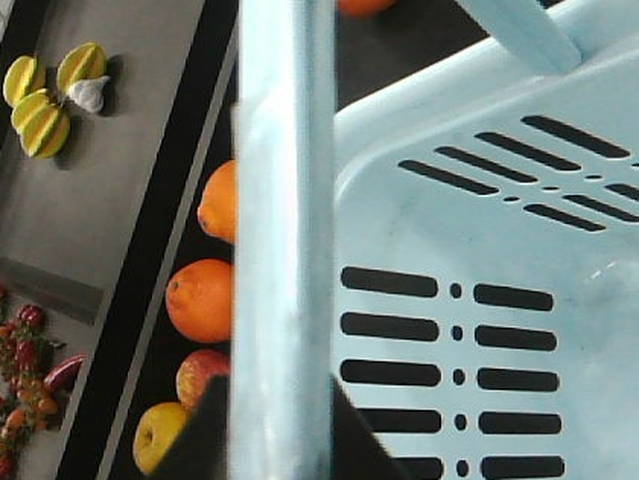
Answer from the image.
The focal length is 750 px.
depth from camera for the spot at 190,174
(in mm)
Approx. 870 mm.

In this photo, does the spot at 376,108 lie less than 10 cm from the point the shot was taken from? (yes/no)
No.

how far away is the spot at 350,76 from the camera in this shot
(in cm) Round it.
Approx. 83 cm.

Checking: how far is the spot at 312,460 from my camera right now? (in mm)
Approx. 83 mm.

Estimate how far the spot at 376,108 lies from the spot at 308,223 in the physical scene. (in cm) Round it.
Approx. 15 cm.

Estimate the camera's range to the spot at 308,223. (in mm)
Approx. 89 mm.

